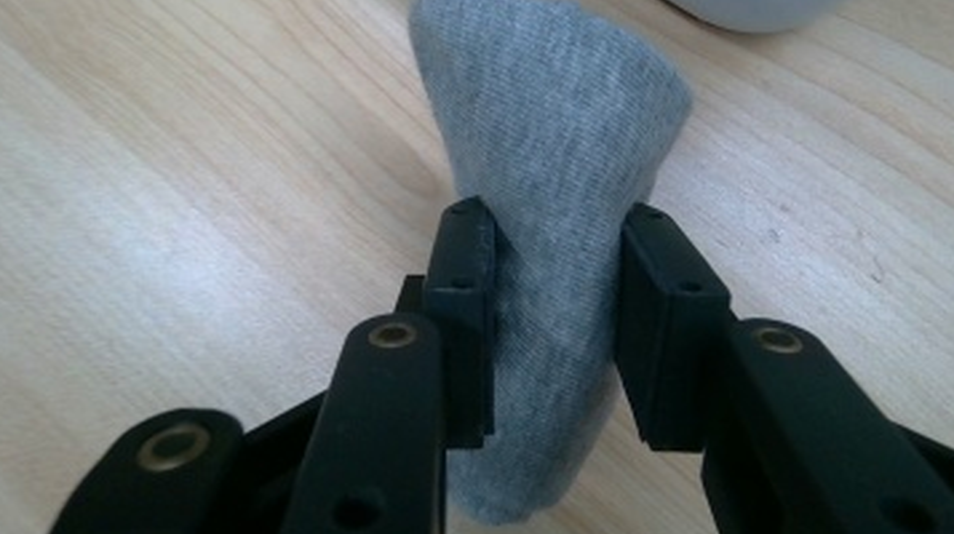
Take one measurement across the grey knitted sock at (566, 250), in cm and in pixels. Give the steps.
Actual size ≈ 7.4 cm
Endpoints: (545, 1), (584, 458)
Size in pixels = sqrt((584 - 545)^2 + (458 - 1)^2) = 459 px
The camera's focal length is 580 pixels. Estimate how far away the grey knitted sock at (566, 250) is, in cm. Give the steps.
Depth = focal length * actual size / size in pixels = 580 * 7.4 / 459 = 9.4 cm
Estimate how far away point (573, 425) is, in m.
0.094
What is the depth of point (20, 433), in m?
0.143
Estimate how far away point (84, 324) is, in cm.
14.7
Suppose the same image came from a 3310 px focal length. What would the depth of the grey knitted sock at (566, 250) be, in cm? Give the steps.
Depth = focal length * actual size / size in pixels = 3310 * 7.4 / 459 = 53.4 cm
